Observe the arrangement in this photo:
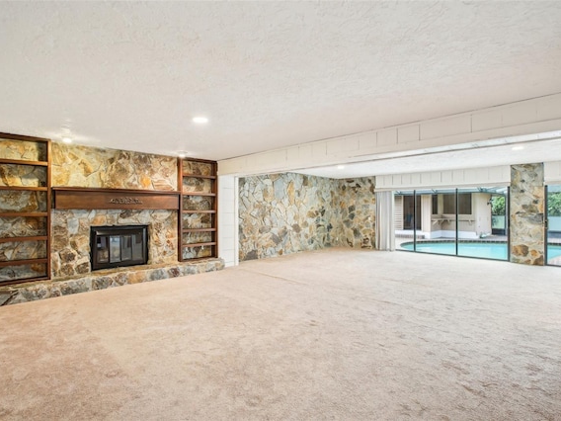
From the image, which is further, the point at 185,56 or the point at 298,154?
the point at 298,154

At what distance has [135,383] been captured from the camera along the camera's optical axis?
2.27 meters

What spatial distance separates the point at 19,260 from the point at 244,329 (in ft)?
11.8

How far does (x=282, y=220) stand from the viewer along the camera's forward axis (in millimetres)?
8565

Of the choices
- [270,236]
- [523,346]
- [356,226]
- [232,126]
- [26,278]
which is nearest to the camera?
[523,346]

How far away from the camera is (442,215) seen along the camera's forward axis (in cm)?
1424

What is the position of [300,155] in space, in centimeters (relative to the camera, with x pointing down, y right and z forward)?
(-90, 34, 510)

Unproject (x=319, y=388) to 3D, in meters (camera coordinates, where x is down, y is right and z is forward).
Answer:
(1.24, 0.27, 2.16)

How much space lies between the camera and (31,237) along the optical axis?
4.59m

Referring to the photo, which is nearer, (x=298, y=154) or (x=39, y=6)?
(x=39, y=6)

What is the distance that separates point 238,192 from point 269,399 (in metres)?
5.56

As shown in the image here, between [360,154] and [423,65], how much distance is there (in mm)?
2039

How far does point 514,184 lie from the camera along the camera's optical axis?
689cm

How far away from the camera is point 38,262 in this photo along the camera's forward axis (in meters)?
4.72

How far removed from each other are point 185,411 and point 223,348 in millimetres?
877

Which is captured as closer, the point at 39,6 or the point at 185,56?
the point at 39,6

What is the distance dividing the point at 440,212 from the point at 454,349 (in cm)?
1301

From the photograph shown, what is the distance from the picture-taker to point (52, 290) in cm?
456

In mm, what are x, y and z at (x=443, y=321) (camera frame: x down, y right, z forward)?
(1236, 1822, 3413)

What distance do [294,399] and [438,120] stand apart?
125 inches

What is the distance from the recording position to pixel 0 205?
4.57 metres

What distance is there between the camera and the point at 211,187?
6.93m

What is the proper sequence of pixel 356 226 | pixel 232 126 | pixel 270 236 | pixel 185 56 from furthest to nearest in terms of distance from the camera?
pixel 356 226 → pixel 270 236 → pixel 232 126 → pixel 185 56
